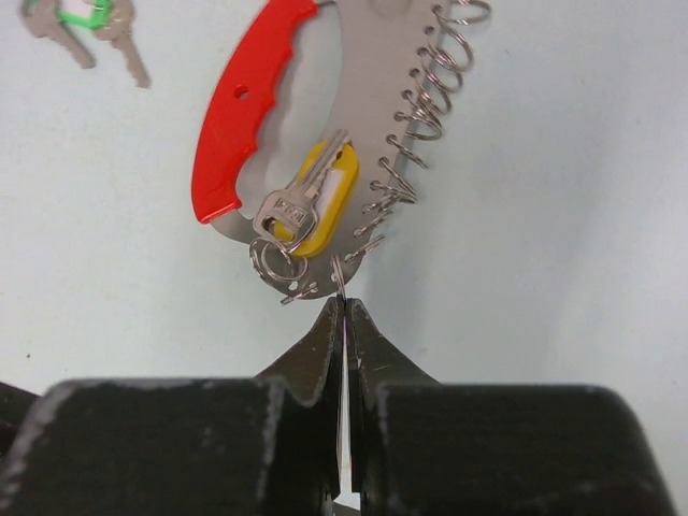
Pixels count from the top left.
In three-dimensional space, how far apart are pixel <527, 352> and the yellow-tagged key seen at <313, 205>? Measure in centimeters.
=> roughly 11.3 centimeters
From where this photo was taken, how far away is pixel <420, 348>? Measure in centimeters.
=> I'd estimate 19.2 centimeters.
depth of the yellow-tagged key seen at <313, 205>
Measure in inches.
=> Depth: 6.2 inches.
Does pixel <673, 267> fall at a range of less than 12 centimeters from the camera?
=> No
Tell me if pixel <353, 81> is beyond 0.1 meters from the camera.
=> Yes
